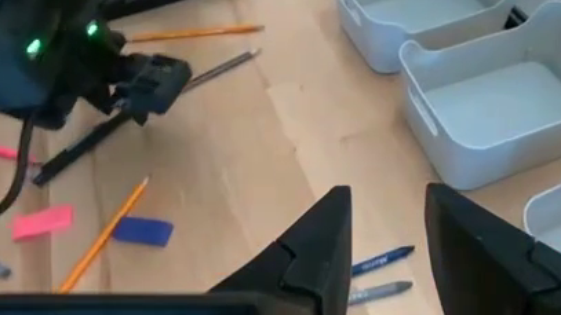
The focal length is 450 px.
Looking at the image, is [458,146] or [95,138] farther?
[95,138]

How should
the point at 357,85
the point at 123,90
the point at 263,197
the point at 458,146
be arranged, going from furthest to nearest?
the point at 357,85 > the point at 263,197 > the point at 123,90 > the point at 458,146

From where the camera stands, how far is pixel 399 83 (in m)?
0.483

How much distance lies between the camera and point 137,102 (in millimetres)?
392

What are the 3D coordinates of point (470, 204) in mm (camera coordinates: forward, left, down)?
(88, -39, 10)

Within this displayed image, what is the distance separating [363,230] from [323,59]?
0.221m

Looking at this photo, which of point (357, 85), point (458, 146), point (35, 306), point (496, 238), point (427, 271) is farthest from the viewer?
point (357, 85)

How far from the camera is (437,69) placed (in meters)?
0.439

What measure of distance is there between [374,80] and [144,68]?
24.0cm

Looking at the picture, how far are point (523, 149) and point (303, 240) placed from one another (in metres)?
0.342

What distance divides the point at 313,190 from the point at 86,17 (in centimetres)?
24.1

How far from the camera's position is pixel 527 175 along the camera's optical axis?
39.4cm

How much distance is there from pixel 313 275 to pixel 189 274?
35.5cm

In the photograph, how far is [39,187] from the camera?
1.558 feet

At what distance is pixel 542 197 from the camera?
0.300m

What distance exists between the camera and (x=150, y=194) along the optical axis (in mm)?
450

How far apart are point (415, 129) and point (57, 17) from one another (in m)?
0.313

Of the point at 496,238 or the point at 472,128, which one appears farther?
the point at 472,128

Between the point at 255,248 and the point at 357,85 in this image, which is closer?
the point at 255,248

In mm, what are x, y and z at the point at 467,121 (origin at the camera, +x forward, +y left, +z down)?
(437, -194, -36)

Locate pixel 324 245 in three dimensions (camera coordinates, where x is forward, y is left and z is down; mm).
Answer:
(73, -7, 14)

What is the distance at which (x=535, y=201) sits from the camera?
29.9 centimetres

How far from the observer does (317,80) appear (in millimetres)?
503
